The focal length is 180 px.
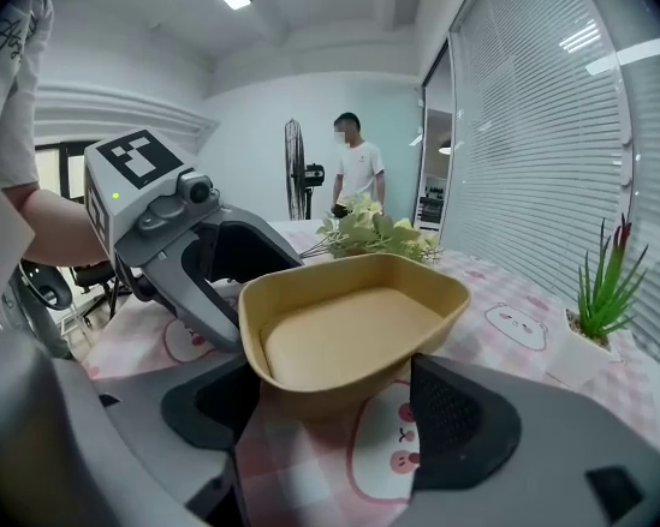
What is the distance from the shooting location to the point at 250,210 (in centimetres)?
239.0

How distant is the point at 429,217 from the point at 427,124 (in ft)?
3.768

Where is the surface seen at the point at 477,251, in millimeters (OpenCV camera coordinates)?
(760, -63, 785)

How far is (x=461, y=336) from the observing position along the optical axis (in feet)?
0.477

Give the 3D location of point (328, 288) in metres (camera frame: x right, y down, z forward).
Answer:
(-0.001, 0.024, 0.174)

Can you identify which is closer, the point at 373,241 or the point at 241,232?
the point at 241,232

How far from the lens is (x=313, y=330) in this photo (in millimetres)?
139

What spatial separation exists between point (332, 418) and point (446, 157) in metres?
2.548

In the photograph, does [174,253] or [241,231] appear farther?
[241,231]

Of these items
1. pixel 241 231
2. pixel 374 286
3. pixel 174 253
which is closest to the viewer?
pixel 174 253

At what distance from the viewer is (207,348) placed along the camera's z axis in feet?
0.410

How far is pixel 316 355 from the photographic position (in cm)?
11.8

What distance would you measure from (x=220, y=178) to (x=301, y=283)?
293.9 cm

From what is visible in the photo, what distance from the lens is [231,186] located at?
2311 mm

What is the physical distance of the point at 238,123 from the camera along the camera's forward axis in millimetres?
1969

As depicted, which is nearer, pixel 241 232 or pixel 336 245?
pixel 241 232

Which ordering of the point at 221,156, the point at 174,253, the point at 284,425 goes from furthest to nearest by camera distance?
the point at 221,156, the point at 174,253, the point at 284,425

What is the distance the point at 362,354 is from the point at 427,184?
7.737ft

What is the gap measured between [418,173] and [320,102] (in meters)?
1.437

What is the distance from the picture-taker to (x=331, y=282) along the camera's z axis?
0.174m

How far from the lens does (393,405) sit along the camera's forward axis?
0.094m

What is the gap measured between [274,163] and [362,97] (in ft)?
4.348

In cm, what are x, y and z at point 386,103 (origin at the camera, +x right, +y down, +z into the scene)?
(64.0, -182.1, 163.0)
